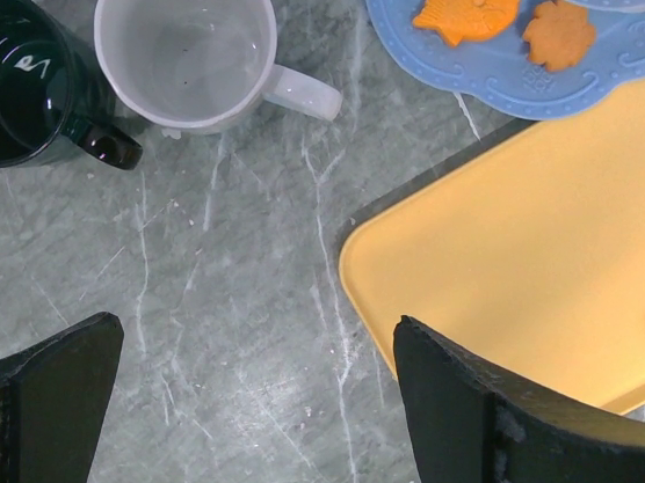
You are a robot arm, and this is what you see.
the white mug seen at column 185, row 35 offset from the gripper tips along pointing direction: 0.23 m.
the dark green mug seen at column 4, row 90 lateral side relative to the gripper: Left.
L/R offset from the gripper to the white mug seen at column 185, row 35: 0.05 m to the left.
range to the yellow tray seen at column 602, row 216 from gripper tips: 0.31 m.
